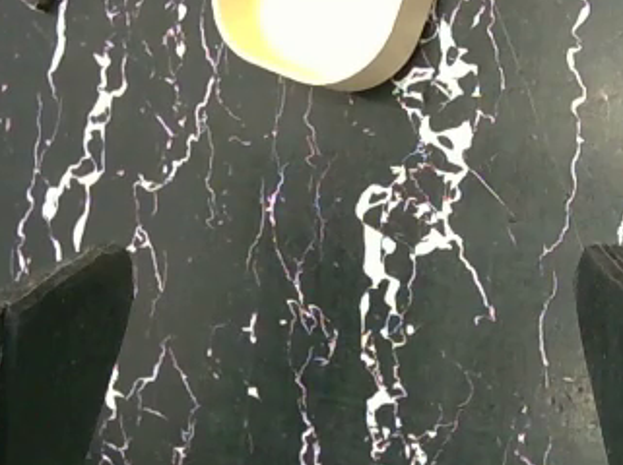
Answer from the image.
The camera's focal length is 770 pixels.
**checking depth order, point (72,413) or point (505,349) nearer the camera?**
Point (72,413)

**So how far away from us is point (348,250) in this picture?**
396 mm

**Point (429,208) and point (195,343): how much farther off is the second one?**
68 mm

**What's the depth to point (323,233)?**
403 mm

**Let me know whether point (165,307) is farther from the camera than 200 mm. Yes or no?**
Yes

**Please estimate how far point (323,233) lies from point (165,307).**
109 mm

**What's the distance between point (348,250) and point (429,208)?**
50 mm

